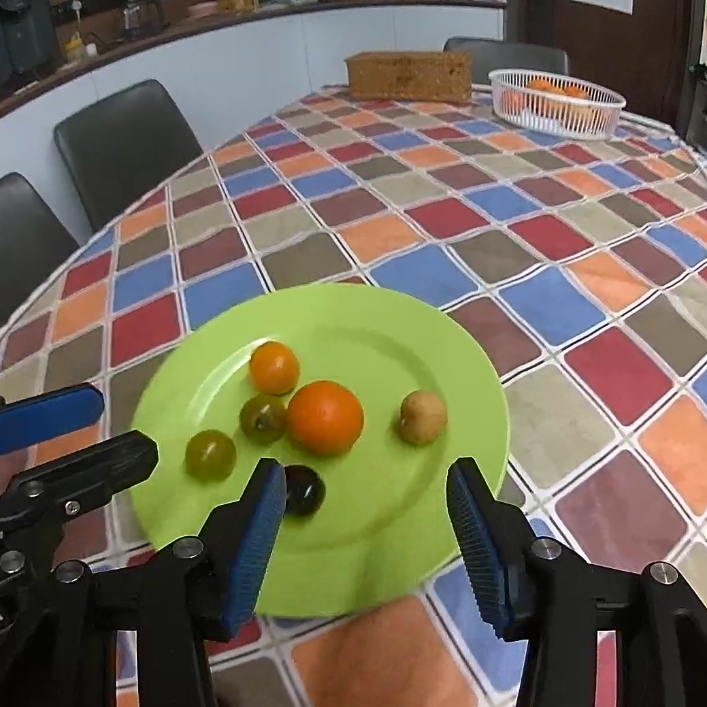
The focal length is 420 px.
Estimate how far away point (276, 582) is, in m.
0.166
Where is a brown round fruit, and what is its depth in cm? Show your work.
Pixel: (422, 419)
Endpoints: (417, 444), (428, 391)
Apparent size = √((428 − 417)² + (444 − 391)²) = 54 px
Physical size ≈ 2.8 cm
Depth = focal length × physical size / apparent size = 420 × 2.8 / 54 = 21.8 cm
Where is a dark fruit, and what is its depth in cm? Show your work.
Pixel: (305, 486)
Endpoints: (304, 465), (306, 516)
Apparent size = √((306 − 304)² + (516 − 465)²) = 51 px
Physical size ≈ 2.4 cm
Depth = focal length × physical size / apparent size = 420 × 2.4 / 51 = 19.8 cm
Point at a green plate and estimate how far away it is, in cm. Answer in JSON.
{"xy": [380, 533], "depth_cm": 18.4}
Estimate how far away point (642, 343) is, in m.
0.262
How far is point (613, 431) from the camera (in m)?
0.219
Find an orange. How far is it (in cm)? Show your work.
Pixel: (324, 409)
Endpoints: (292, 398), (358, 437)
Apparent size = √((358 − 292)² + (437 − 398)²) = 77 px
Physical size ≈ 4.0 cm
Depth = focal length × physical size / apparent size = 420 × 4.0 / 77 = 21.8 cm
